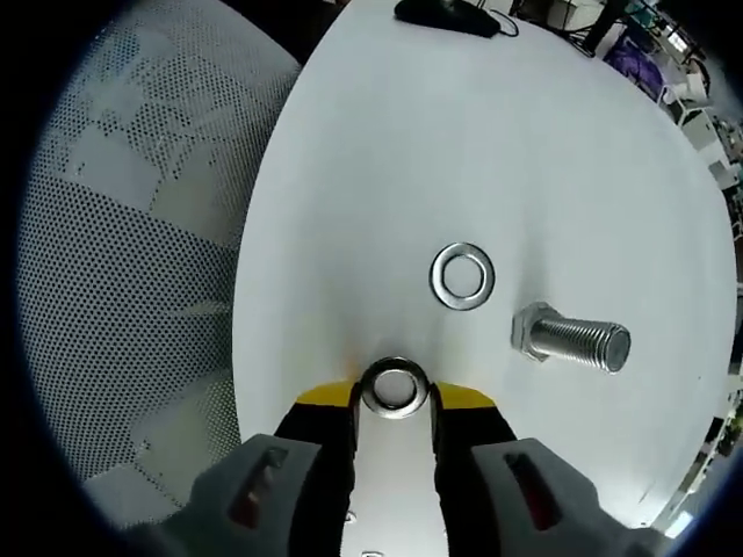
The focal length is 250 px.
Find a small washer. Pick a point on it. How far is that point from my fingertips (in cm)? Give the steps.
Where the fingertips would meet: at (407, 377), depth: about 12.8 cm
Small washer: at (457, 250), depth: about 13.0 cm
Ahead = object depth - fingertip depth = 13.0 - 12.8 = 0.2 cm
Right of the fingertips: about 2.8 cm
Down from the fingertips: about -7.0 cm
Distance = sqrt(ahead^2 + right^2 + down^2) = sqrt(0.2^2 + 2.8^2 + (-7.0)^2) = 7.5 cm
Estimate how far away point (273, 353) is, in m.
0.130
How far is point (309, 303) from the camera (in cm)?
13.2
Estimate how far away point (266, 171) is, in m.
0.140
